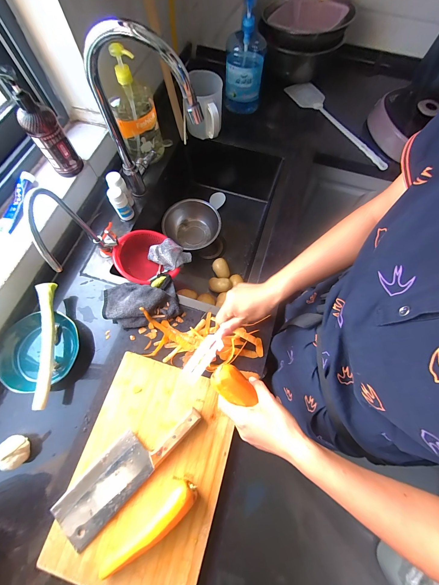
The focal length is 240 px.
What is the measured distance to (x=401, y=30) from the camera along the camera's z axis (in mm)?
910

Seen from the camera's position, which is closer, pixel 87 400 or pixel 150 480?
pixel 150 480

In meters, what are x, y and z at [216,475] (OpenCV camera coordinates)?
(-0.006, 0.346, 0.462)

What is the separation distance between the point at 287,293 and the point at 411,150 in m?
0.247

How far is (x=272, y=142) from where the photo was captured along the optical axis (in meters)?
0.787

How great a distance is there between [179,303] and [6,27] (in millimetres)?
672

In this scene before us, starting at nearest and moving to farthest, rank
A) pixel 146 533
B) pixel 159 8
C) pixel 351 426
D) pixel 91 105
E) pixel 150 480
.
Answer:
pixel 351 426 < pixel 146 533 < pixel 150 480 < pixel 91 105 < pixel 159 8

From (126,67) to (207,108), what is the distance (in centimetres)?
23.2

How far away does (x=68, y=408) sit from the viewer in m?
0.547

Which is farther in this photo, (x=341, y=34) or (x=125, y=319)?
(x=341, y=34)

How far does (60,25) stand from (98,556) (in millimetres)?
1053

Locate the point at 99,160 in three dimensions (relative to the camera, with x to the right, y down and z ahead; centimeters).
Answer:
(-34.7, -38.4, 69.3)

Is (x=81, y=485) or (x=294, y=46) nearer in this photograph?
(x=81, y=485)

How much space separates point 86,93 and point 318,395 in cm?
89.3

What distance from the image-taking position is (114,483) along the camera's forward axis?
1.500ft

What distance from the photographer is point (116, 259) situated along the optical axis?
636 mm

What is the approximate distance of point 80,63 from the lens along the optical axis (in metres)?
0.572

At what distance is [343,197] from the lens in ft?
2.968

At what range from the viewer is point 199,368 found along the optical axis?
41.1cm

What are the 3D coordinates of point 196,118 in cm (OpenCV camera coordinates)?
(-4.5, -34.4, 46.7)

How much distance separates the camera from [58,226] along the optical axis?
0.612 meters

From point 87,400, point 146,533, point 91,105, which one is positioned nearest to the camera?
point 146,533

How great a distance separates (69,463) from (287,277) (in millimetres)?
559
